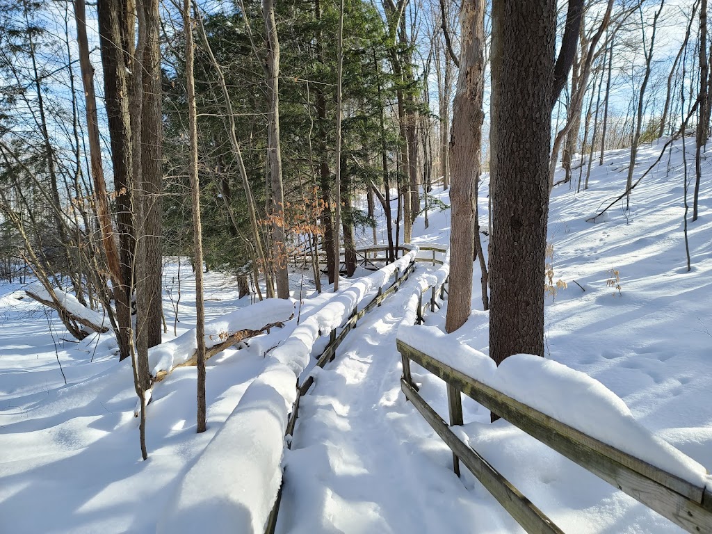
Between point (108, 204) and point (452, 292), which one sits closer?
point (108, 204)

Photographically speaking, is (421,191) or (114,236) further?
(421,191)

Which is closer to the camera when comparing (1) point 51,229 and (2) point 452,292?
(2) point 452,292

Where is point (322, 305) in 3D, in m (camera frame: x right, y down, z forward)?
(-0.59, 0.67, 6.16)

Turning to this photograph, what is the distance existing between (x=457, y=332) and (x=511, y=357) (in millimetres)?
4827

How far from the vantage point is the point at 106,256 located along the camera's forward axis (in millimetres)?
5617

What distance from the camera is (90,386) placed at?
175 inches

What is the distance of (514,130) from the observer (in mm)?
3006

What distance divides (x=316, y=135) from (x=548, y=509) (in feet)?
41.2

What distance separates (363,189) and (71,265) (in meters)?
10.4

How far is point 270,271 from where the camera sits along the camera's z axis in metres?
10.1

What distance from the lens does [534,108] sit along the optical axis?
9.67ft

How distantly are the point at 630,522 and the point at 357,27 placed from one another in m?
14.6

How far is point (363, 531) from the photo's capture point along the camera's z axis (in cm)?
220

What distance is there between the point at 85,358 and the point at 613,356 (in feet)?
34.7

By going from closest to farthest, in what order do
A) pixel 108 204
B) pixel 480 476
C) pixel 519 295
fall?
pixel 480 476, pixel 519 295, pixel 108 204

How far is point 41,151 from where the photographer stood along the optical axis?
10.9m

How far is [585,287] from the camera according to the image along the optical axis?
25.7 ft

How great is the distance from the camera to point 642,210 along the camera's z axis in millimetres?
13820

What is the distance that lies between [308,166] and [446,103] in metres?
14.6

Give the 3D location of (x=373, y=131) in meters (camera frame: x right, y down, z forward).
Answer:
(0.67, -5.11, 13.33)

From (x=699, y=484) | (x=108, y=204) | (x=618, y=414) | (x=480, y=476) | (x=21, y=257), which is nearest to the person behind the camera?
(x=699, y=484)

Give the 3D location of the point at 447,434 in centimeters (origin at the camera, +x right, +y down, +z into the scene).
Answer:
(68, 124, 261)
